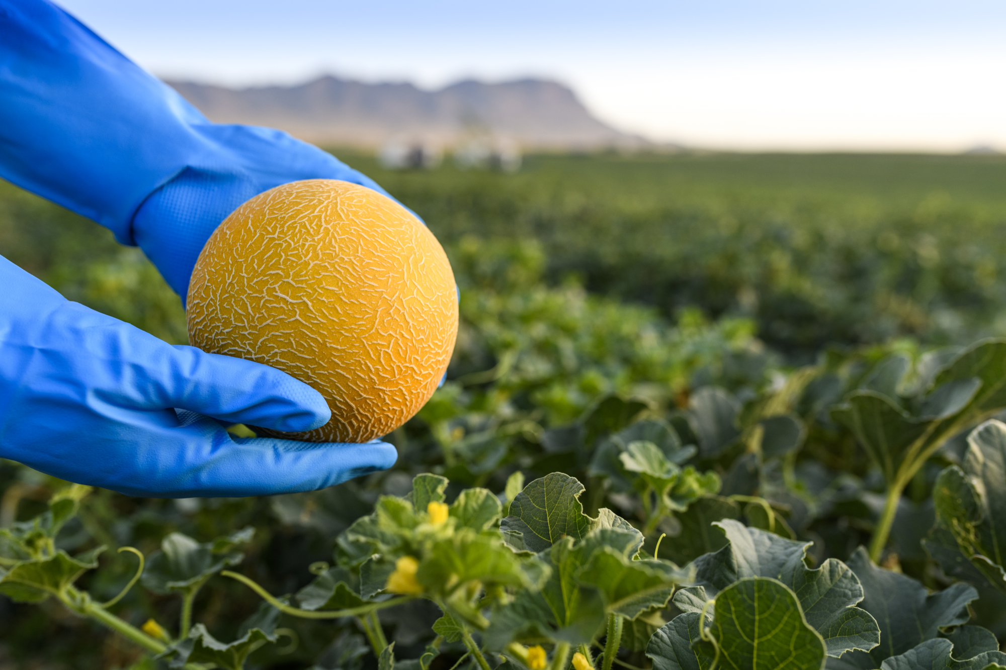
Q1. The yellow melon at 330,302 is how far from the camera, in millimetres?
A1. 460

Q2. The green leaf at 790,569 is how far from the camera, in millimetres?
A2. 370

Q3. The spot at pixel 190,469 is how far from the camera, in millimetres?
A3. 456

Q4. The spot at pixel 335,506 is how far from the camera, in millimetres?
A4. 584

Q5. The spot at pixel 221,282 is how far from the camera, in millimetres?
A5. 473

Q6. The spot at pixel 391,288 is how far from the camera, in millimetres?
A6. 473

